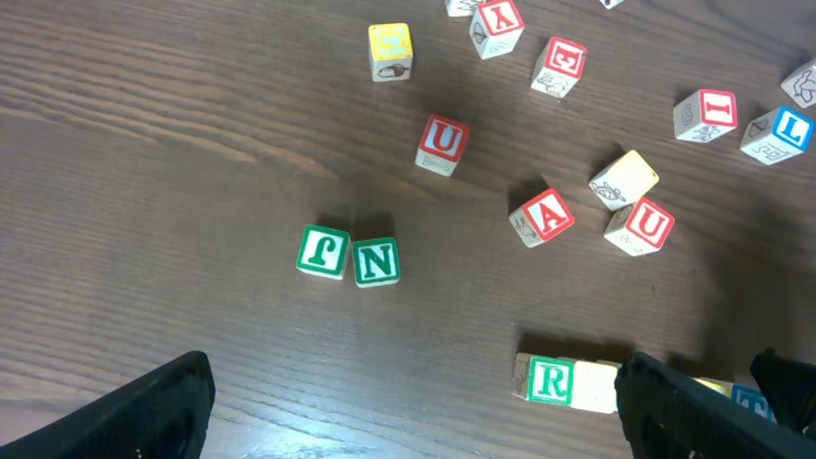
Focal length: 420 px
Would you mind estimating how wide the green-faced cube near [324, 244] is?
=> 3.0 centimetres
